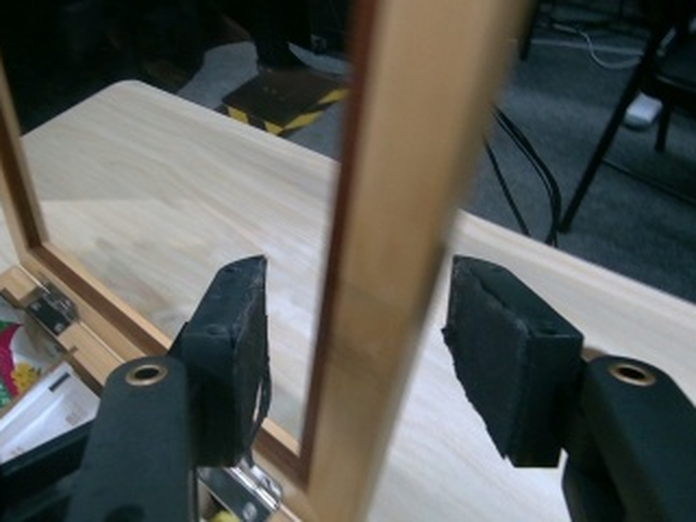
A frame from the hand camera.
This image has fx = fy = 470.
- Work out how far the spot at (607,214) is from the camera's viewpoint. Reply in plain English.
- Around 121.5 centimeters.
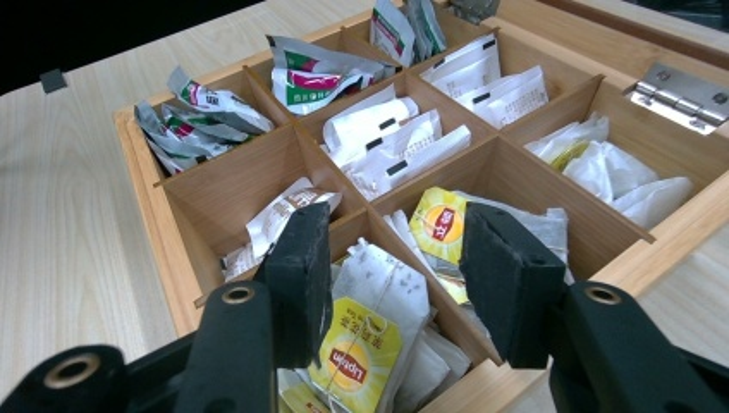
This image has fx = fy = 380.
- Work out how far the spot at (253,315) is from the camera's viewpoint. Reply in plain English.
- Around 6.3 centimeters.
